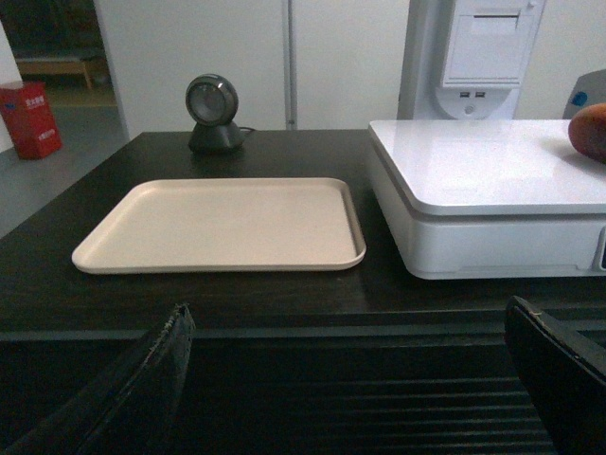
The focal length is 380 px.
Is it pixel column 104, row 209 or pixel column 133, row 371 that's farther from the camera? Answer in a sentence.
Pixel column 104, row 209 is further.
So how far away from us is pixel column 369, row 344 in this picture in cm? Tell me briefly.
Looks like 34.0 cm.
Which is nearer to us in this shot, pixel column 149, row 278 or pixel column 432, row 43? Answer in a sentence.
Pixel column 149, row 278 is nearer.
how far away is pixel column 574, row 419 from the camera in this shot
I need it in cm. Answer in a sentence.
That's 7.7 cm.
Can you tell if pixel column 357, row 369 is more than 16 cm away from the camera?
Yes
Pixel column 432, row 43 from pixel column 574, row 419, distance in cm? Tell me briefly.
Approximately 60.1 cm.
